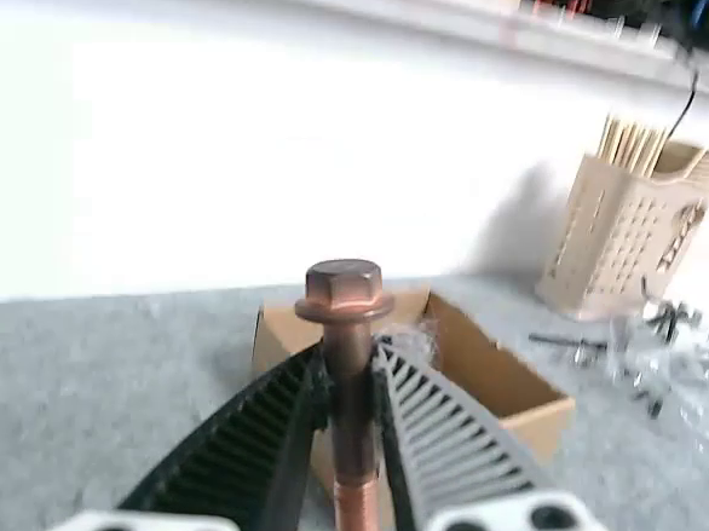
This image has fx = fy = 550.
### What depth does the camera see the copper bolt at column 344, row 301 at in centimetres? Round it. Reply in plain English.
The copper bolt at column 344, row 301 has a depth from the camera of 12 cm.

### Which of the spot at pixel column 157, row 120 and the spot at pixel column 143, row 432 is the camera farther from? Reply in plain English.
Of the two, the spot at pixel column 157, row 120 and the spot at pixel column 143, row 432, the farther is the spot at pixel column 157, row 120.

### Tell me the distance from the viewpoint to the spot at pixel column 689, row 445. Measure in centimetres. Round it. Reply in plain English.
From the viewpoint of this photo, the spot at pixel column 689, row 445 is 46 cm away.

### How far from the spot at pixel column 143, row 432 is the spot at pixel column 401, row 276 in centimetres? Round it. Reply in plain English.
The segment joining the spot at pixel column 401, row 276 and the spot at pixel column 143, row 432 has a length of 40 cm.

### Need the closer of the spot at pixel column 401, row 276 and the spot at pixel column 528, row 359 to the camera. Reply in plain English.
Looking at the spot at pixel column 401, row 276 and the spot at pixel column 528, row 359, what sits nearer the lens is the spot at pixel column 528, row 359.

### Depth to the spot at pixel column 382, row 144, please. Measure in centimetres. Round it. Reply in plain English.
The spot at pixel column 382, row 144 lies at roughly 61 cm from the camera.

### Checking: how far is the spot at pixel column 363, row 79 from my camera right now in centimetres? Round it. Reply in plain English.
The range from the camera to the spot at pixel column 363, row 79 is 58 cm.

